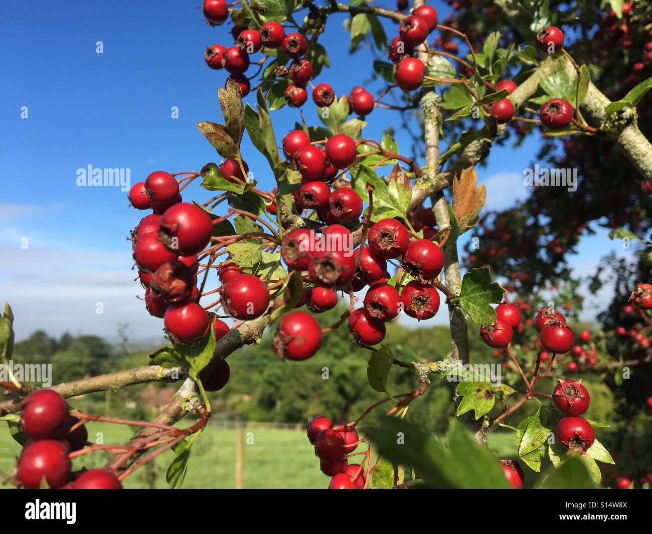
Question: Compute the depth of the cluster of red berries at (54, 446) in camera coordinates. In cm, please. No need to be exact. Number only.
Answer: 10

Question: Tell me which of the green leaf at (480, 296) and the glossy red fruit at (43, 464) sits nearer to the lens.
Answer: glossy red fruit

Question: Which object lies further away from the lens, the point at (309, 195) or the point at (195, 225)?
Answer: point at (309, 195)

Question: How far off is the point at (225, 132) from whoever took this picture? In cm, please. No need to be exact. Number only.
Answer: 14

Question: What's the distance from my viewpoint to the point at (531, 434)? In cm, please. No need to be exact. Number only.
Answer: 15

